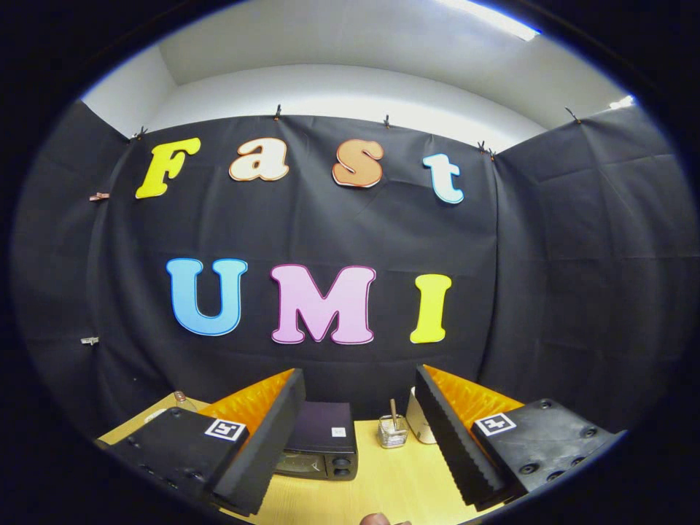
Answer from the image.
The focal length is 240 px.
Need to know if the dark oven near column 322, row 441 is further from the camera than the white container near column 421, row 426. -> no
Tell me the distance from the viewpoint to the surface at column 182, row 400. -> 40.1 cm
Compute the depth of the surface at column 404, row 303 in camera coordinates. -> 83.5 cm
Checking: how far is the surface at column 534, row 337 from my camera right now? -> 70.0 cm
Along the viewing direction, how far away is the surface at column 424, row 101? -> 100.3 cm
